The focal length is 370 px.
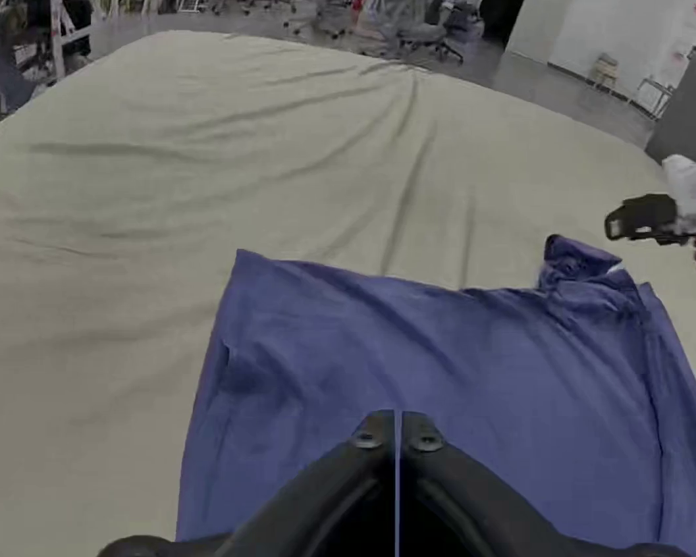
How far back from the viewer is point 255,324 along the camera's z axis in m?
0.364

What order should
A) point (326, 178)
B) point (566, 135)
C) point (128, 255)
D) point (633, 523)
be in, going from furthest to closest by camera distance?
point (566, 135), point (326, 178), point (128, 255), point (633, 523)

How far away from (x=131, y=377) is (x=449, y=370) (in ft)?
1.008

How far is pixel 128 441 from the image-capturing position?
0.891 feet

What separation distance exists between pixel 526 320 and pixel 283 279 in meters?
0.291

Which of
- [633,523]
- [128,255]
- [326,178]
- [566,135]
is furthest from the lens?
[566,135]

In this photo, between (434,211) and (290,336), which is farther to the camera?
(434,211)

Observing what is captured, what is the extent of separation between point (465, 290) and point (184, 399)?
328 mm

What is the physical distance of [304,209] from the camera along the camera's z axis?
1.625 ft

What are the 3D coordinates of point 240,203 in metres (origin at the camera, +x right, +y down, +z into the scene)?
(-0.147, -0.098, 0.487)

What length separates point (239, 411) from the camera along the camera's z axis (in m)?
0.314

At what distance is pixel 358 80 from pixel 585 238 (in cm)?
68.0

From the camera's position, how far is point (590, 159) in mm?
860

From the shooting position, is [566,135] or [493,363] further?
[566,135]

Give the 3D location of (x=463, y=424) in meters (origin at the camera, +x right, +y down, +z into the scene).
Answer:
(0.106, 0.140, 0.328)

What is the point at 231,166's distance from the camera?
1.772ft

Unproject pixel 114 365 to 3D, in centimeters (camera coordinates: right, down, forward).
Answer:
(-22.3, 8.5, 31.2)

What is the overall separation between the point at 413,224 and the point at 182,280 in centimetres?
30.7

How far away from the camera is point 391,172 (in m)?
0.595

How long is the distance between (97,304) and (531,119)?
1143mm

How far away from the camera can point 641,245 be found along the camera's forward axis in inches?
23.08

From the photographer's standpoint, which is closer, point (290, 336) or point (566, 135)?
point (290, 336)

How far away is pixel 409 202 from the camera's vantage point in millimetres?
544
